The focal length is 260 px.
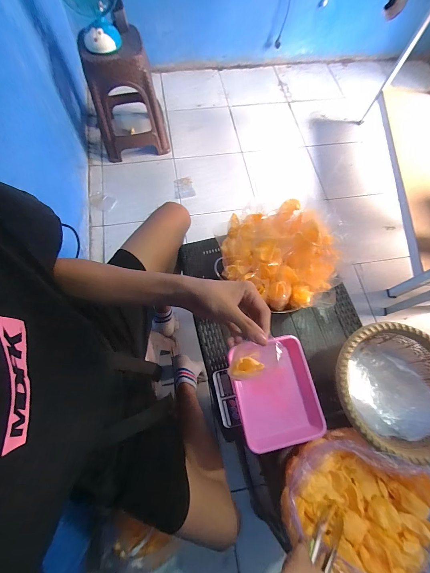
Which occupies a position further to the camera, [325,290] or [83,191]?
[83,191]

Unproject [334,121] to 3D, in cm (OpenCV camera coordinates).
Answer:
(81.9, -113.9, 177.1)

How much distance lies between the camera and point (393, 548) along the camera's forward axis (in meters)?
0.487

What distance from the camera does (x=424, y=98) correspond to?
1532mm

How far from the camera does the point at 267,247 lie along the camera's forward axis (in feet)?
1.974

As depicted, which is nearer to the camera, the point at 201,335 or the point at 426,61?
the point at 201,335

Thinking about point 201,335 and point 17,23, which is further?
point 17,23

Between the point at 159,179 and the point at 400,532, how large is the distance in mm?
1649

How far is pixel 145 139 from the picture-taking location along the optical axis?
4.884 ft

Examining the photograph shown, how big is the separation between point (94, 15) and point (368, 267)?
5.519 feet

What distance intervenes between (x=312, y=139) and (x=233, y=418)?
1.927m

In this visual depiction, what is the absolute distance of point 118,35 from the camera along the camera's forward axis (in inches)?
44.25

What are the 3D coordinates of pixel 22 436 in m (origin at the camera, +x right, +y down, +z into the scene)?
(-0.193, 0.150, 0.257)

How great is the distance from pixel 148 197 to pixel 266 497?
1469mm

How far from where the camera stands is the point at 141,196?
1.450m

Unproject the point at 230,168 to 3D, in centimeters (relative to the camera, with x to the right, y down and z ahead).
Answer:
(9.0, -70.7, 153.9)

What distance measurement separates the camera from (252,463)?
975 mm

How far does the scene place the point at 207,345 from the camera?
2.274 feet

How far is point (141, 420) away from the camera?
524 millimetres

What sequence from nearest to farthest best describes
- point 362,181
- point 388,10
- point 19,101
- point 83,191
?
point 19,101
point 83,191
point 362,181
point 388,10

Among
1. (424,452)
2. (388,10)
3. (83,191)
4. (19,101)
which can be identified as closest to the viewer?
(424,452)

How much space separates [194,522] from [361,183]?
1755mm

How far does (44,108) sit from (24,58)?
0.503 ft
